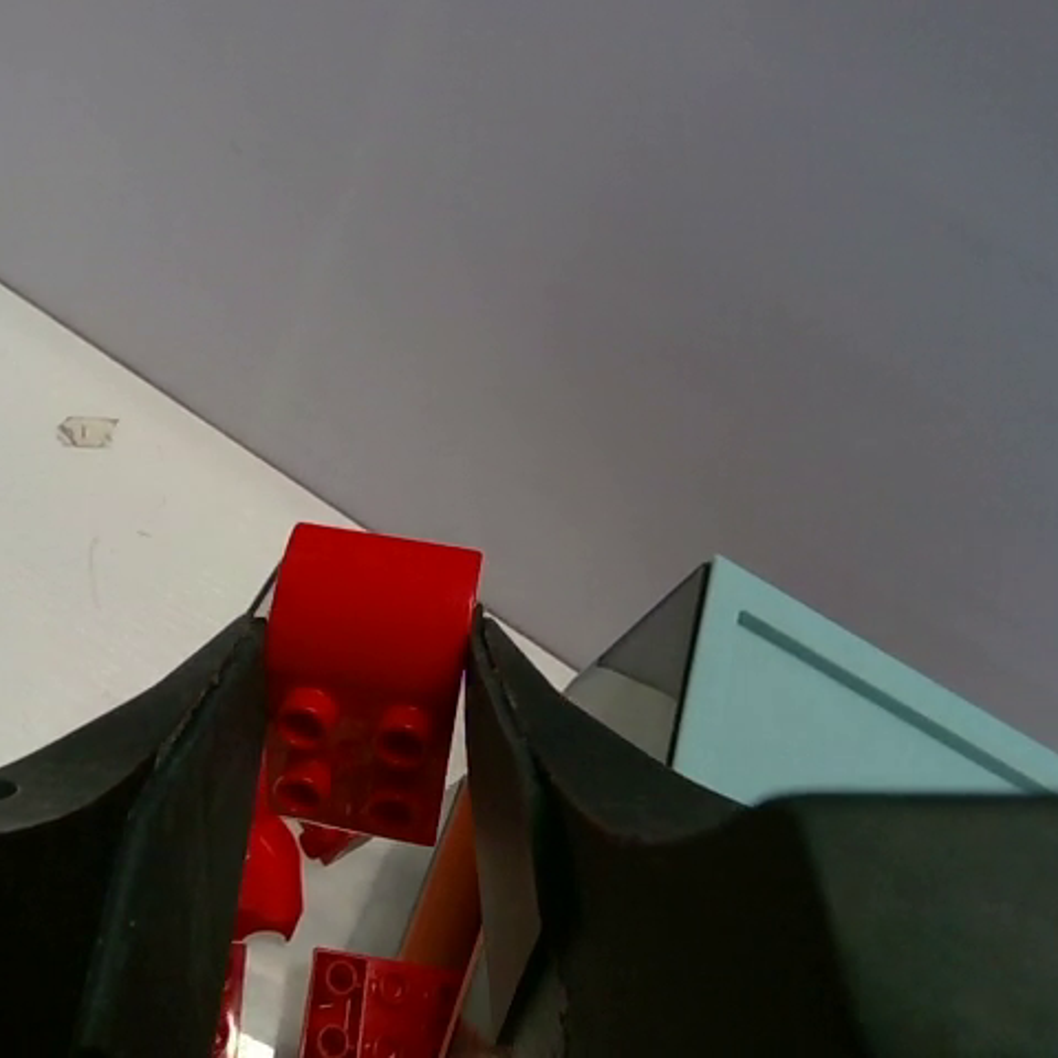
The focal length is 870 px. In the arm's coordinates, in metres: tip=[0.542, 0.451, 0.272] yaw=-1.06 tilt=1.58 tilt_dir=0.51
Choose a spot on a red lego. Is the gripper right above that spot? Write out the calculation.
Red lego: pixel (373, 594)
Spot straight below the gripper: (365, 638)
Error right in the picture: about -0.004 m
Error up in the picture: about -0.003 m
Picture right, in the arm's axes = (cos(yaw), sin(yaw)) = (cos(-1.06), sin(-1.06)) = (0.489, -0.872)
Picture up, in the arm's axes = (-sin(yaw), cos(yaw)) = (0.872, 0.489)
Move = error right * picture right + error up * picture up = -0.004 * (0.489, -0.872) + (-0.003) * (0.872, 0.489) = (-0.005, 0.002) m
Target = tip + move = (0.542, 0.451) + (-0.005, 0.002) = (0.537, 0.453) m
Distance to move = sqrt((-0.005)^2 + 0.002^2) = 0.005 m
Lined up (within 0.02 m)? 0.005 < 0.02, so yes
